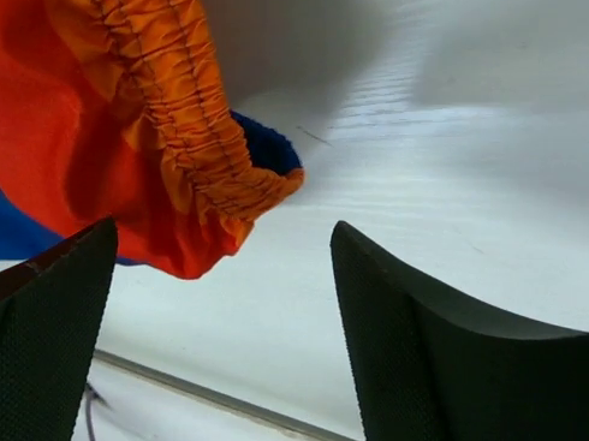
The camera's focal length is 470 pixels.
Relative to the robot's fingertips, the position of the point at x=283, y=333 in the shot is lower.
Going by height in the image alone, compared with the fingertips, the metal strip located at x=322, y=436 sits lower.
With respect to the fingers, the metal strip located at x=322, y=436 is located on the right.
